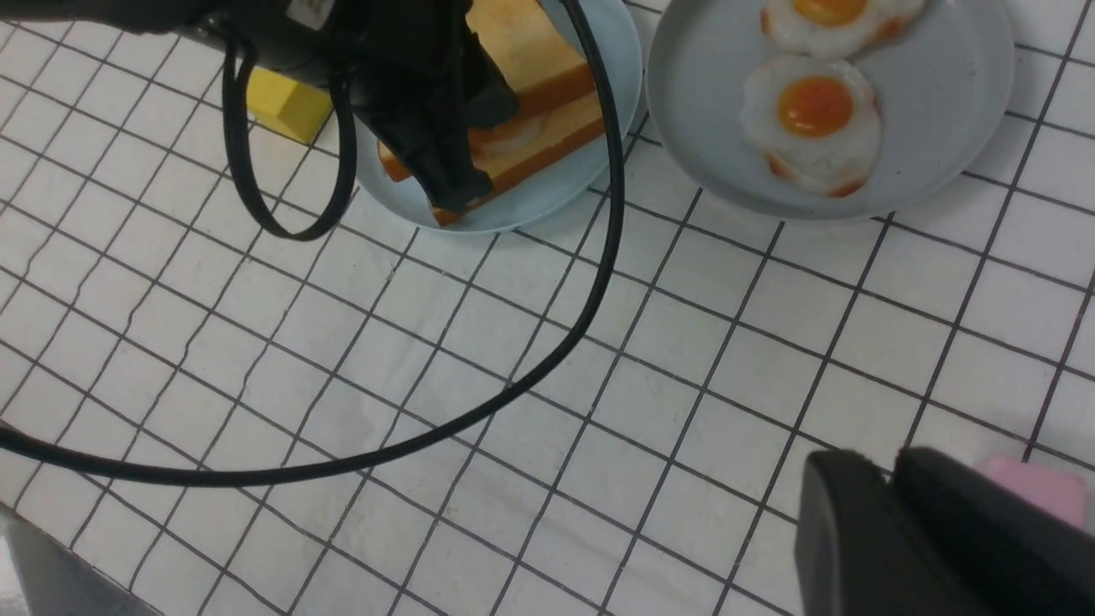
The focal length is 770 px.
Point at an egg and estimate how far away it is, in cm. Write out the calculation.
Pixel: (811, 122)
Opposite edges: (740, 114), (881, 135)
Span in the image = √((881 - 740)² + (135 - 114)²) = 143 px
Physical span ≈ 7.5 cm
Distance from the camera = focal length × physical span / span in the image = 770 × 7.5 / 143 = 40.4 cm
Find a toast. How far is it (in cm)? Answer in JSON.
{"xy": [557, 122], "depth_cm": 44.3}
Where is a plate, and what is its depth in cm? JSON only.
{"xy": [937, 71], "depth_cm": 42.1}
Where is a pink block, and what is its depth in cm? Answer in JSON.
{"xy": [1050, 488], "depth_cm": 31.9}
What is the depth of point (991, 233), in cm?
39.2
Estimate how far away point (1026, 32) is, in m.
0.42
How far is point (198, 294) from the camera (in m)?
0.49
